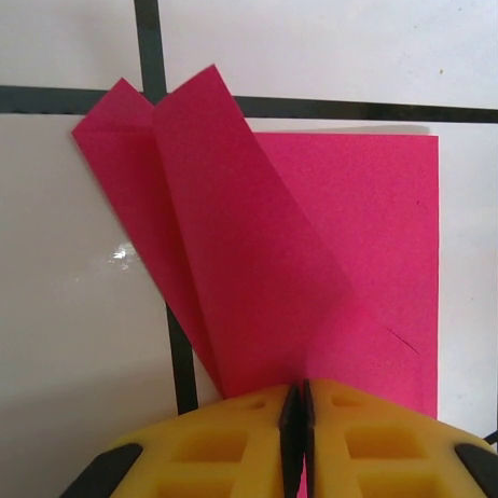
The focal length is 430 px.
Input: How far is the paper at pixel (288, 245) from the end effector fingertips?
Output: Distance is 0.034m.
